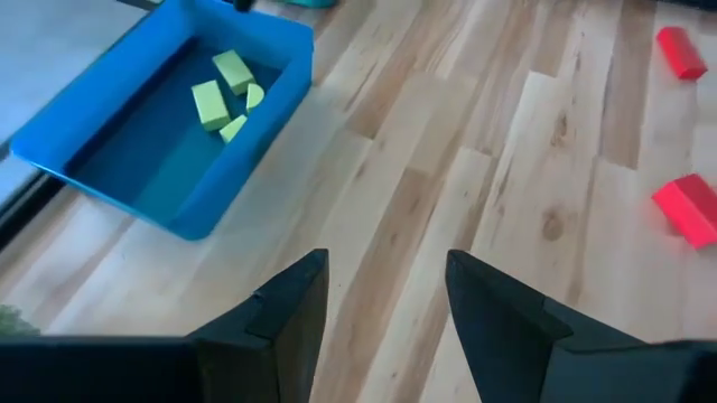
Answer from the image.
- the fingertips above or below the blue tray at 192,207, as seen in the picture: below
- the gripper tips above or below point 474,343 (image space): above
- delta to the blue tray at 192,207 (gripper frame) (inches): 5.9 left; 1.9 down; 7.2 forward
